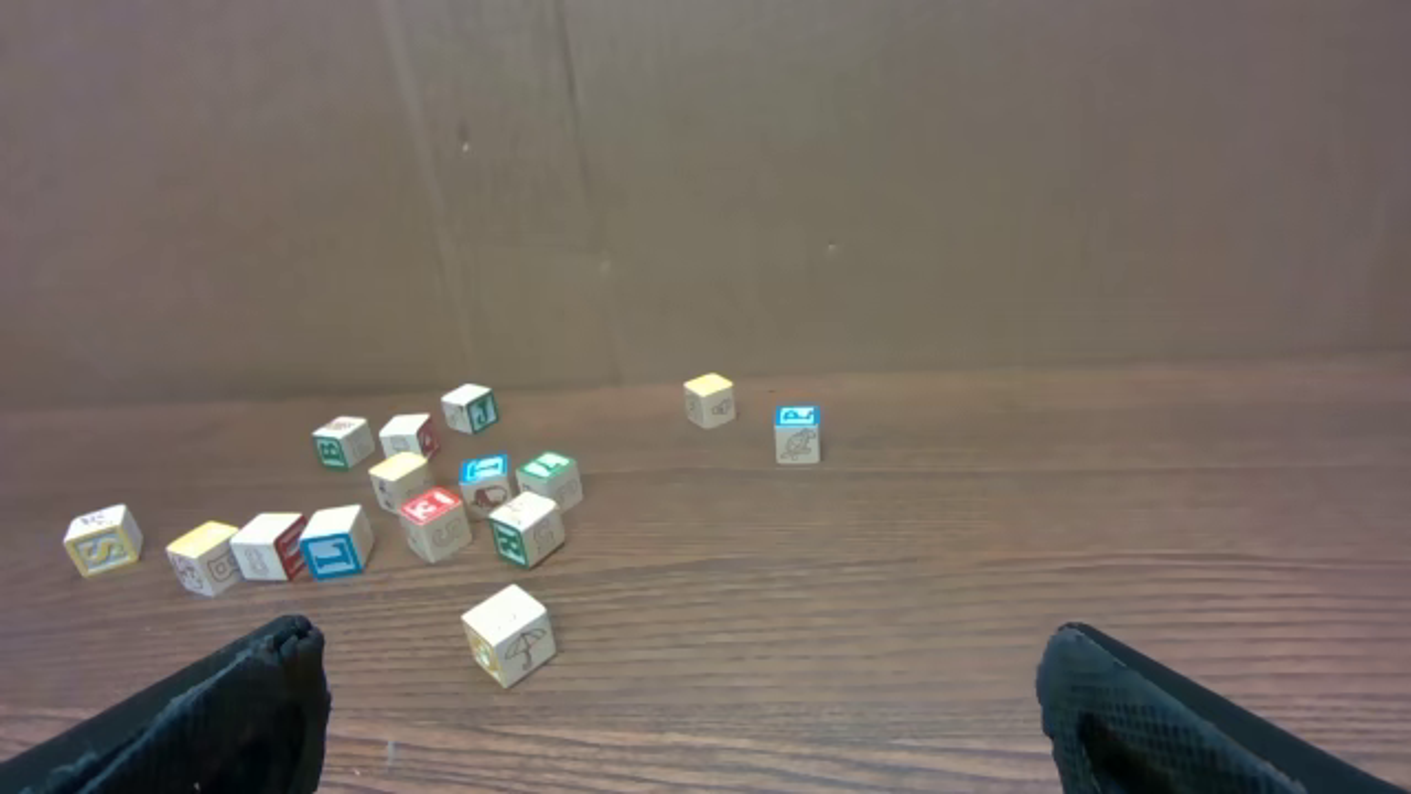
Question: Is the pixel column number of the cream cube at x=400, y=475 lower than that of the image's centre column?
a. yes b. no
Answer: a

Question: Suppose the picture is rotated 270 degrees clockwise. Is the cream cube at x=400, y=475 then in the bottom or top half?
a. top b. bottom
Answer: b

